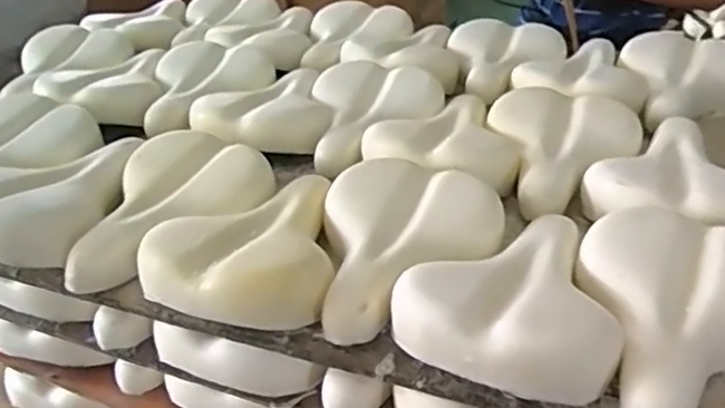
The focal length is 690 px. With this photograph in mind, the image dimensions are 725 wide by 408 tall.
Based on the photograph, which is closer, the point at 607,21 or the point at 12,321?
the point at 12,321

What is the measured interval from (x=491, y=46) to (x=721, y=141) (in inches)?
15.11

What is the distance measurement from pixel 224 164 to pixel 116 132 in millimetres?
254

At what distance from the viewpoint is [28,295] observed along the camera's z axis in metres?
0.742

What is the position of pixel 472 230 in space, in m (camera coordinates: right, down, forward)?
(0.109, 0.026, 0.687)

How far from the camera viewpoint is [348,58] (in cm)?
112.3

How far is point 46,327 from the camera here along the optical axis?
2.574 ft

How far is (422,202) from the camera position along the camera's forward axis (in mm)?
730

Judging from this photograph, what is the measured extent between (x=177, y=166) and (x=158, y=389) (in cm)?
26.1

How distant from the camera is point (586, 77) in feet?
3.277

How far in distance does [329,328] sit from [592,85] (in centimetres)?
57.8

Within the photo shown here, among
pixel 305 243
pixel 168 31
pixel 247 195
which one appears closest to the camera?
pixel 305 243

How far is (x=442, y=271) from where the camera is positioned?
603 mm

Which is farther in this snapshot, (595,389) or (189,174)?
(189,174)

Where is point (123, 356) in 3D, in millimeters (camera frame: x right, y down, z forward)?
(-264, 168, 747)

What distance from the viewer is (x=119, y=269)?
0.700 metres

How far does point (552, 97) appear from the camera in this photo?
939 mm

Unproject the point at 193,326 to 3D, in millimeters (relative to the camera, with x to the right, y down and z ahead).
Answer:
(-164, 119, 660)

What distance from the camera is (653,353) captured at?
53.3 cm

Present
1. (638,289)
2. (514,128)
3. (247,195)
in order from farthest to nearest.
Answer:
(514,128) > (247,195) > (638,289)

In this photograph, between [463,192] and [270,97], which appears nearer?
[463,192]

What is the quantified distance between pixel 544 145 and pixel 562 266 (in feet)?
0.827

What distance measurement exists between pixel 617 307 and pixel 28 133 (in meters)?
0.745
